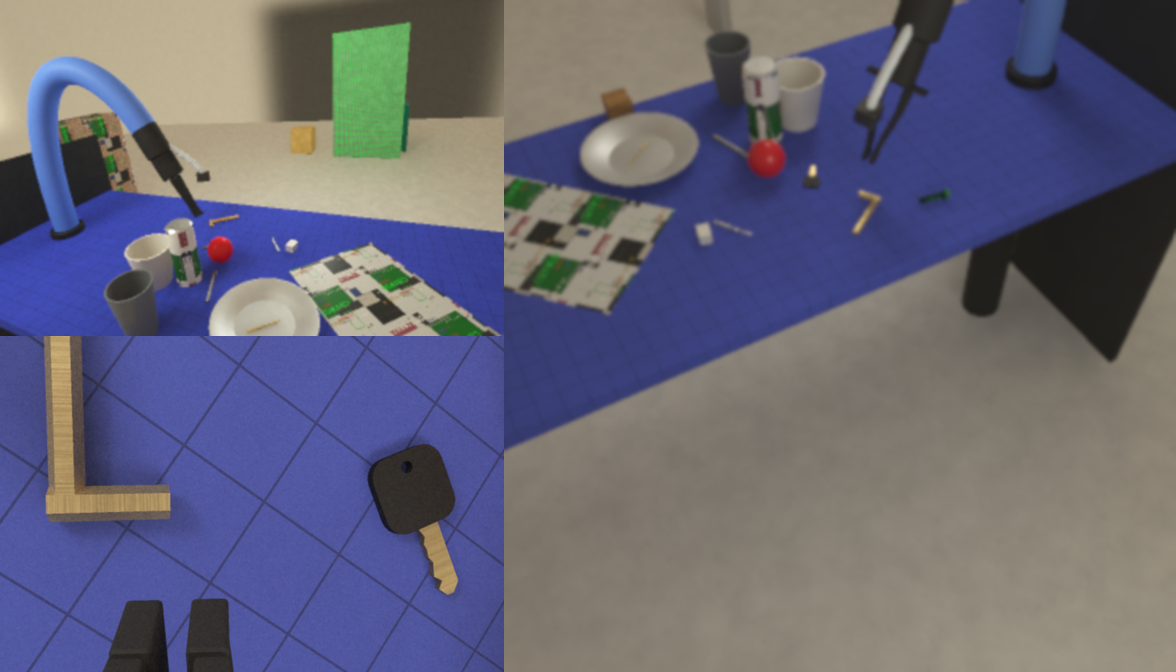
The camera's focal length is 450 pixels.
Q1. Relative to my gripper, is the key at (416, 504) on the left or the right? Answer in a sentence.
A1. The side of the gripper that the key at (416, 504) is on is the right.

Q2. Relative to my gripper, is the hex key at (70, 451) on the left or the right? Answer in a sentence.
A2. The side of the gripper that the hex key at (70, 451) is on is the left.

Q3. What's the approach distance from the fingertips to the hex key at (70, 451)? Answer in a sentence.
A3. Projected onto the approach axis, the distance from the fingertips to the hex key at (70, 451) comes to 1.8 inches.

